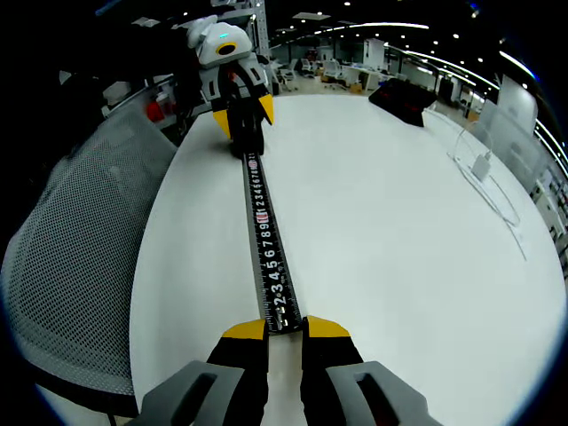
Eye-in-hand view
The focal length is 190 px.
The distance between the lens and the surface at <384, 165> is 23 cm.
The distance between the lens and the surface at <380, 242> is 16 cm.
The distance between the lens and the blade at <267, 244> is 16 cm.
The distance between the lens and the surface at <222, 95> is 23 cm.
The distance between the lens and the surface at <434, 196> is 19 cm.
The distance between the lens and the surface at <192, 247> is 17 cm.
